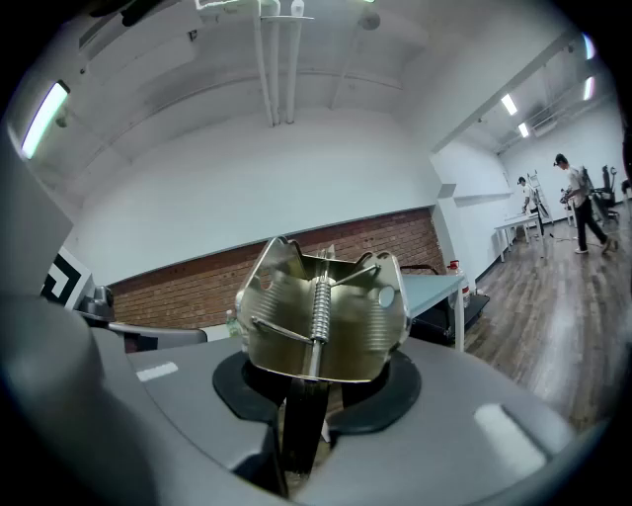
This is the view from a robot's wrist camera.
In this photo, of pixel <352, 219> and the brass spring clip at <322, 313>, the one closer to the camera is the brass spring clip at <322, 313>.
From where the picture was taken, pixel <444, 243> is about 1.52 metres away.
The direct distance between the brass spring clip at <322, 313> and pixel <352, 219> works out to 1.30 metres.
